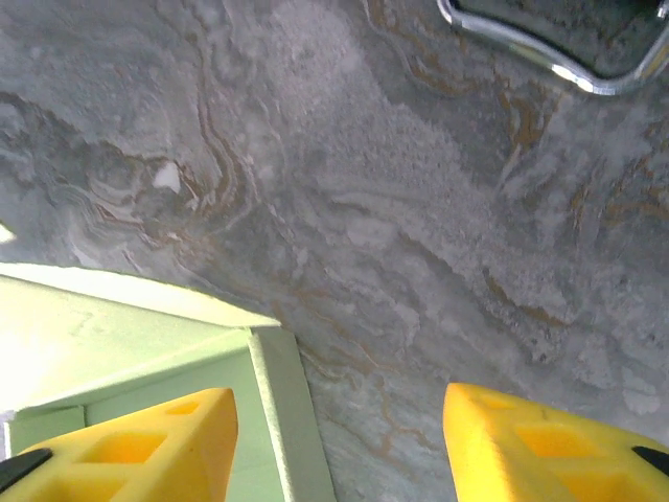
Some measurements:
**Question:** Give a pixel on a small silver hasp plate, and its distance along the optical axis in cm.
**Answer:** no small silver hasp plate visible

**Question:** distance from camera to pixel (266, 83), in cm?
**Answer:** 23.2

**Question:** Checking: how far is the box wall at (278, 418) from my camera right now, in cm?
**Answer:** 16.3

